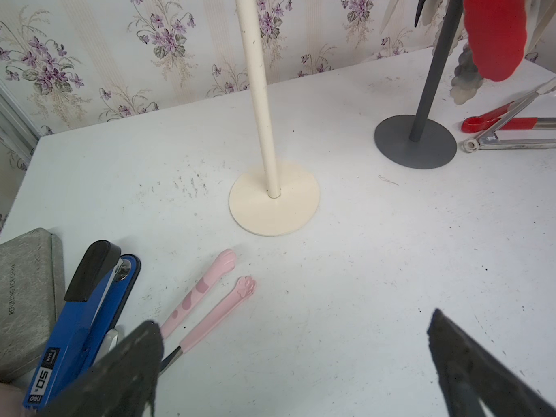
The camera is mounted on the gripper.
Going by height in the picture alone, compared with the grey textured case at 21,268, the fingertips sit lower.
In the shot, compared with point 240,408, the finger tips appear higher.
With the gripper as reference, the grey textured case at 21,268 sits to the left.
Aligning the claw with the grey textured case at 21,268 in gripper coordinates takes 0.327 meters left and 0.148 meters down.
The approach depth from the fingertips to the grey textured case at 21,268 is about 0.182 meters.
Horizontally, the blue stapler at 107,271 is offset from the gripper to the left.
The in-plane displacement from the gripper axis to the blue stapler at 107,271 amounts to 0.214 meters left and 0.141 meters down.
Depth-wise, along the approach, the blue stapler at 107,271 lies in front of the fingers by 0.170 meters.
